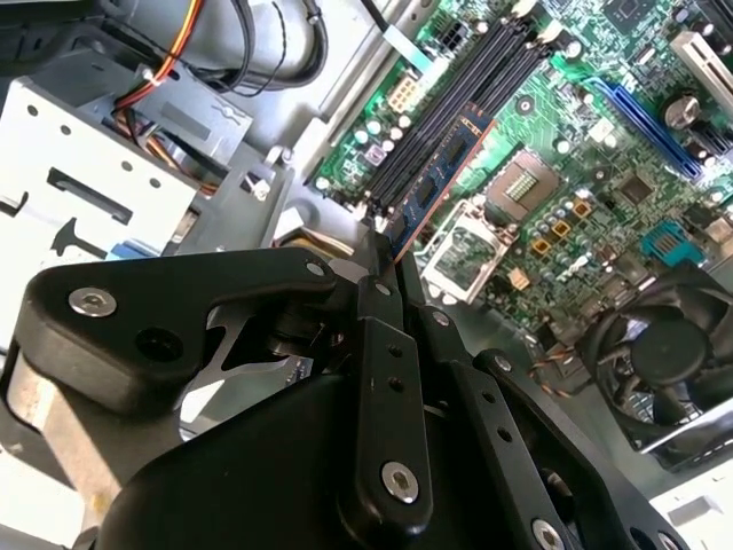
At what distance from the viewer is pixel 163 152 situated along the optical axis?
10.97 inches

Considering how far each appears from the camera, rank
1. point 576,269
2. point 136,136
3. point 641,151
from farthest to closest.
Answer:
1. point 576,269
2. point 641,151
3. point 136,136

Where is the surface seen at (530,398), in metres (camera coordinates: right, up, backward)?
(0.039, -0.029, -0.105)

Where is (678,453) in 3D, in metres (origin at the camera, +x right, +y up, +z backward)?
(0.175, -0.100, -0.250)

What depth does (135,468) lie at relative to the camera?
6.2cm

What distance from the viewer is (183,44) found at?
0.22 meters

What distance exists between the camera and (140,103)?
0.24 metres

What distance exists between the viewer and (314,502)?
62 millimetres

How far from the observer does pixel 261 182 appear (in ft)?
0.89

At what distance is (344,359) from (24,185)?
138mm

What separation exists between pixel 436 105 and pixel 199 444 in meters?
0.26

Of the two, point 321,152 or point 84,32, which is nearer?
point 84,32

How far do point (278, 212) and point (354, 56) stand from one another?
0.373ft

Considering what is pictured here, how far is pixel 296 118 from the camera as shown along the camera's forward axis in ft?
0.98

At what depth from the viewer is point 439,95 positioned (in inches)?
10.75

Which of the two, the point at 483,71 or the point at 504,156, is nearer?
the point at 483,71

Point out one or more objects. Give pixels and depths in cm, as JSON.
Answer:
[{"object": "ram", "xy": [441, 171], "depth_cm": 13.8}]
